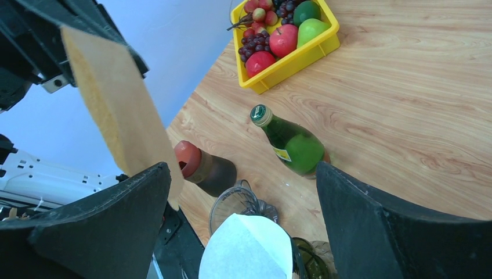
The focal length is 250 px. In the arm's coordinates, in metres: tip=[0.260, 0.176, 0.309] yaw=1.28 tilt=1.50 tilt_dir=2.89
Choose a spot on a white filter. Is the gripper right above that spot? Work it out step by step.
White filter: pixel (249, 250)
Where the gripper would land: (360, 251)
Offset right in the image ~ -0.059 m
Offset up in the image ~ -0.023 m
Image right, in the arm's axes = (cos(yaw), sin(yaw)) = (cos(1.28), sin(1.28)) = (0.287, 0.958)
Image up, in the arm's axes = (-sin(yaw), cos(yaw)) = (-0.958, 0.287)
Move = offset right * image right + offset up * image up = -0.059 * (0.287, 0.958) + (-0.023) * (-0.958, 0.287) = (0.005, -0.063) m
Goal = tip + move = (0.260, 0.176) + (0.005, -0.063) = (0.265, 0.113) m
Distance to move = sqrt(0.005**2 + (-0.063)**2) = 0.063 m
Lined up (within 0.02 m)? 0.063 >= 0.02, so no
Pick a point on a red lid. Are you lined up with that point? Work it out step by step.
Red lid: pixel (188, 153)
Where the gripper would land: (360, 251)
Offset right in the image ~ -0.245 m
Offset up in the image ~ 0.184 m
Image right, in the arm's axes = (cos(yaw), sin(yaw)) = (cos(1.28), sin(1.28)) = (0.287, 0.958)
Image up, in the arm's axes = (-sin(yaw), cos(yaw)) = (-0.958, 0.287)
Move = offset right * image right + offset up * image up = -0.245 * (0.287, 0.958) + 0.184 * (-0.958, 0.287) = (-0.247, -0.182) m
Goal = tip + move = (0.260, 0.176) + (-0.247, -0.182) = (0.013, -0.006) m
Distance to move = sqrt((-0.247)**2 + (-0.182)**2) = 0.307 m
Lined up (within 0.02 m)? 0.307 >= 0.02, so no
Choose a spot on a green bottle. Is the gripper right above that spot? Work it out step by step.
Green bottle: pixel (290, 145)
Where the gripper would land: (360, 251)
Offset right in the image ~ -0.036 m
Offset up in the image ~ 0.127 m
Image right, in the arm's axes = (cos(yaw), sin(yaw)) = (cos(1.28), sin(1.28)) = (0.287, 0.958)
Image up, in the arm's axes = (-sin(yaw), cos(yaw)) = (-0.958, 0.287)
Move = offset right * image right + offset up * image up = -0.036 * (0.287, 0.958) + 0.127 * (-0.958, 0.287) = (-0.132, 0.002) m
Goal = tip + move = (0.260, 0.176) + (-0.132, 0.002) = (0.128, 0.178) m
Distance to move = sqrt((-0.132)**2 + 0.002**2) = 0.132 m
Lined up (within 0.02 m)? 0.132 >= 0.02, so no
